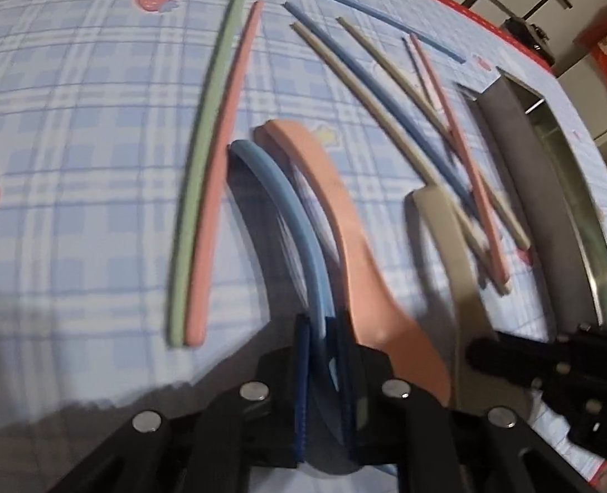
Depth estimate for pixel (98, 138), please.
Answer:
12.4 centimeters
